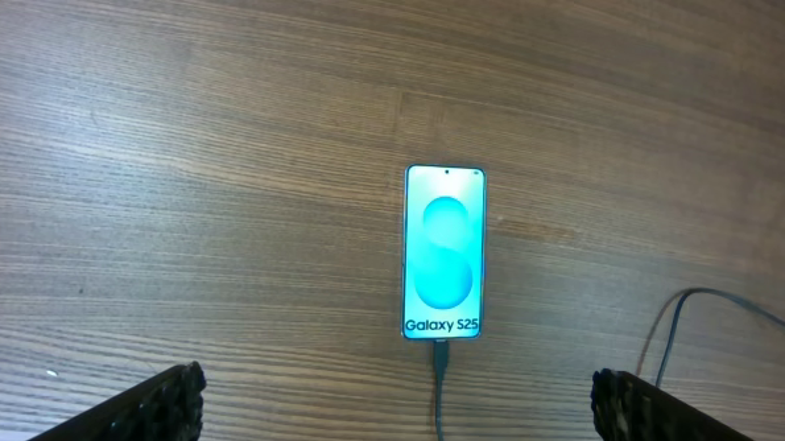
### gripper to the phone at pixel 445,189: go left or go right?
right

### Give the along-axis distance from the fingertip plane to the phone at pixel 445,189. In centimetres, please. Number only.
26.8

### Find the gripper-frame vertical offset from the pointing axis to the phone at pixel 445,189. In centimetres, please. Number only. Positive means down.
4.8

